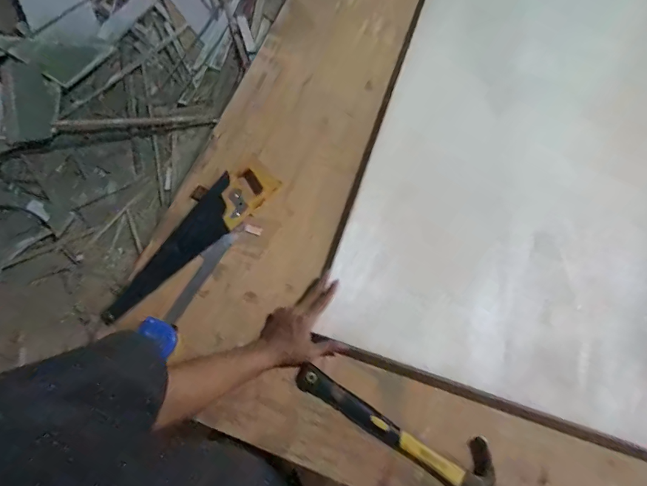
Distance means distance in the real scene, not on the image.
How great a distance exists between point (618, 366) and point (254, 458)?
594mm

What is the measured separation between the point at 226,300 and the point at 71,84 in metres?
1.68

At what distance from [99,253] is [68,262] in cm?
11.5

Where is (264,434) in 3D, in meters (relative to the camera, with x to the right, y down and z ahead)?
(-0.095, 0.305, 0.618)

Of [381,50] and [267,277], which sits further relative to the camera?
[381,50]

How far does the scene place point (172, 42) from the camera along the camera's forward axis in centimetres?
203.1

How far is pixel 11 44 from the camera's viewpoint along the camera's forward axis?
1.81 meters

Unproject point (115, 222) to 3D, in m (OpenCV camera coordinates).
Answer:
(-0.865, -0.083, 1.612)

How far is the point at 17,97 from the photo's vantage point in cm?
167.0

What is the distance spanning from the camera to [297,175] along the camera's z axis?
0.79 meters

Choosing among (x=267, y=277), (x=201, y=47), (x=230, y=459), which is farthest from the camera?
(x=201, y=47)

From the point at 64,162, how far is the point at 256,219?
143.0 centimetres

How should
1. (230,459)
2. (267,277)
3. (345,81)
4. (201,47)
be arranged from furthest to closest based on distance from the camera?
(201,47)
(345,81)
(267,277)
(230,459)

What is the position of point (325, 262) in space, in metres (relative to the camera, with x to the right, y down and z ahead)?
(0.002, 0.036, 0.730)

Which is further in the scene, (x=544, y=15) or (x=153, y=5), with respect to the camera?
(x=153, y=5)

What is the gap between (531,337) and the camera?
659 millimetres

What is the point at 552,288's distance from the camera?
27.29 inches

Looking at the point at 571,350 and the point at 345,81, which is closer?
the point at 571,350

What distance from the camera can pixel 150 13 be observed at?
2.04m

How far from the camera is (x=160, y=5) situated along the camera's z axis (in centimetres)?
203.8

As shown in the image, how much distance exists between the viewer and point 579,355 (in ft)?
2.10

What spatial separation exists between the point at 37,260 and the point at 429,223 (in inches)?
60.32

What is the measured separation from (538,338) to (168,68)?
6.550 feet
